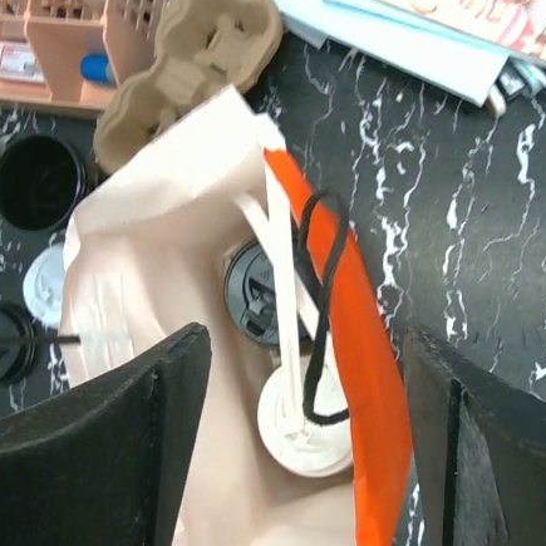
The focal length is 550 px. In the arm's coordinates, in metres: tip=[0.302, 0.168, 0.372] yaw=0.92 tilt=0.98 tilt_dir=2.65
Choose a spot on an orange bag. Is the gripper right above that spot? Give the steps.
Orange bag: at (372, 384)
Going straight down, the gripper lands at: (407, 322)
Gap right in the picture ≈ 0.001 m
Gap up in the picture ≈ -0.028 m
Picture right, in the arm's axes = (cos(yaw), sin(yaw)) = (cos(0.92), sin(0.92)) = (0.606, 0.796)
Picture up, in the arm's axes = (-sin(yaw), cos(yaw)) = (-0.796, 0.606)
Move = gap right × picture right + gap up × picture up = 0.001 × (0.606, 0.796) + (-0.028) × (-0.796, 0.606) = (0.023, -0.016) m
Goal = tip + move = (0.302, 0.168) + (0.023, -0.016) = (0.325, 0.152) m
Length of the move = √(0.023² + (-0.016)²) = 0.028 m
Lined up (within 0.02 m)? 0.028 ≥ 0.02, so no
